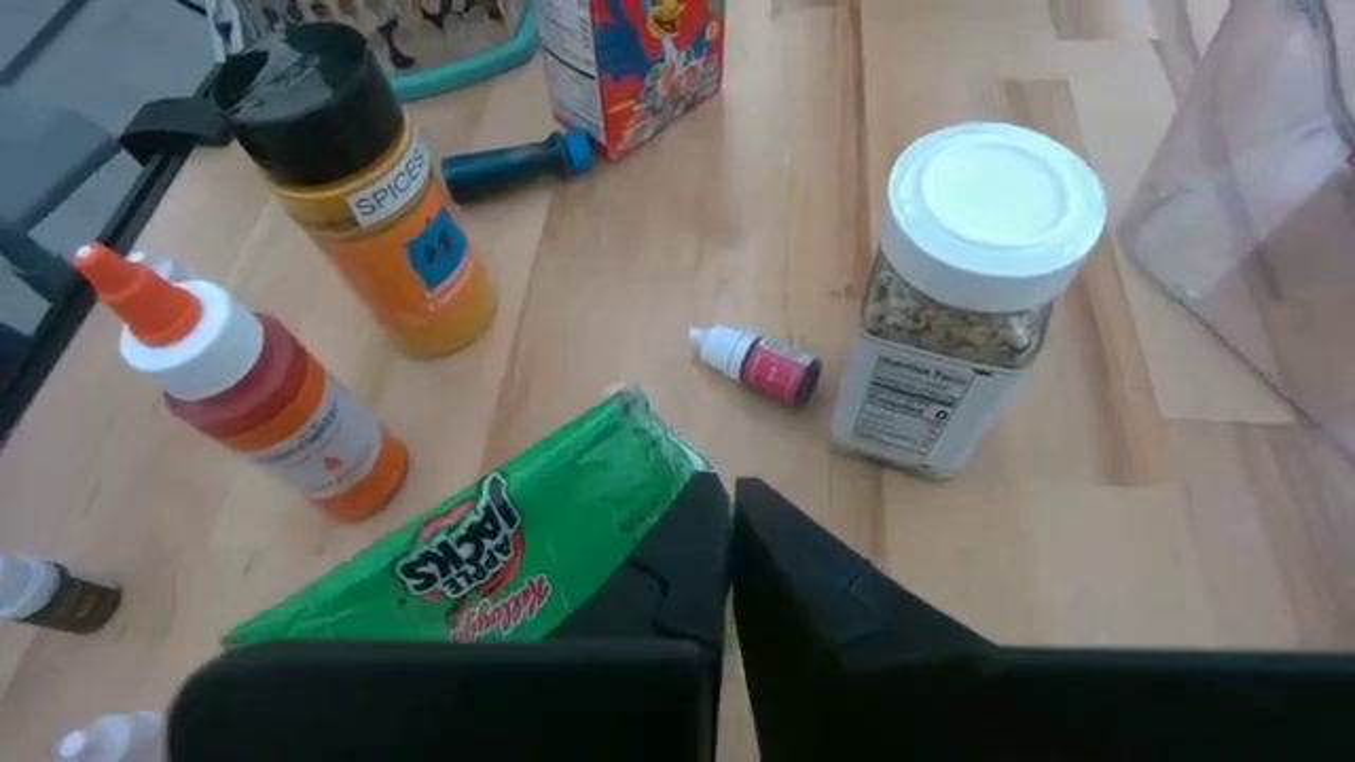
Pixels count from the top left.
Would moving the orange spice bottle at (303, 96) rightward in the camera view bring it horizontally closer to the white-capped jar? yes
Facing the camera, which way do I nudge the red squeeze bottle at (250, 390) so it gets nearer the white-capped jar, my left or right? left
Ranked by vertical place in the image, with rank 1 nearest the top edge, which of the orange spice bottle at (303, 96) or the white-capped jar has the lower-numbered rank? the orange spice bottle
